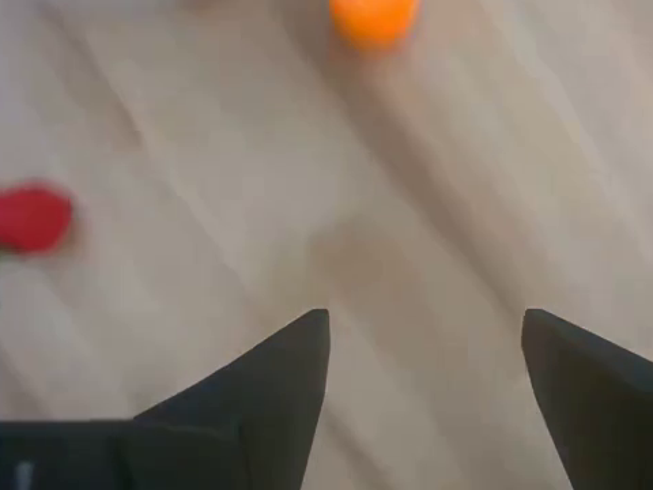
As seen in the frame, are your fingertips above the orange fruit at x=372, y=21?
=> No.
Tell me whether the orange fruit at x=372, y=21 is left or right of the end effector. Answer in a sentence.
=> For alignment with the orange fruit at x=372, y=21, the direction of travel is left.
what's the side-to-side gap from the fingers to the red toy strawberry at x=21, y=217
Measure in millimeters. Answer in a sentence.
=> The lateral move that lines the hand up with the red toy strawberry at x=21, y=217 is 207 mm to the left.
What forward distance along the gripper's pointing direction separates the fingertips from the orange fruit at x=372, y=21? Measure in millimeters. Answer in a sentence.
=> Looking down the gripper's axis, the fingertips are behind the orange fruit at x=372, y=21 by 184 mm.
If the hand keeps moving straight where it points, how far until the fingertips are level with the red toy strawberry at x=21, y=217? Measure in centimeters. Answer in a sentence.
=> Moving straight along its axis, the tool tip reaches the level of the red toy strawberry at x=21, y=217 after 12.6 cm.
